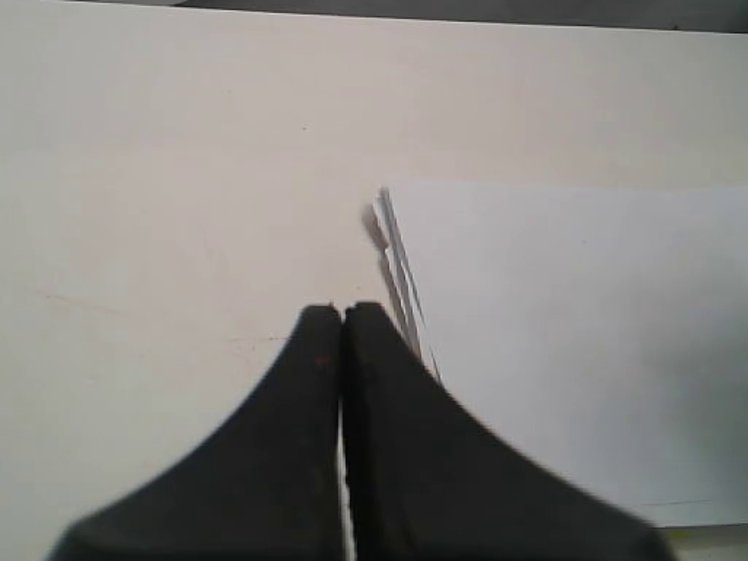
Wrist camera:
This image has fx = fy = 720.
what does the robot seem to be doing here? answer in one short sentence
it seems to be reaching for or holding a thin, stick-like object on the table.

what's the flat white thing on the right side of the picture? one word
paper

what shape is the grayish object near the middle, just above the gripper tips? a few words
long, thin and straight

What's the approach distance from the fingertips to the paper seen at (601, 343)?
around 0.210 m

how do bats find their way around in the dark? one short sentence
most bats use echolocation, making calls and listening for the echoes.

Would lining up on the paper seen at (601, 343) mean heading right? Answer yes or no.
yes

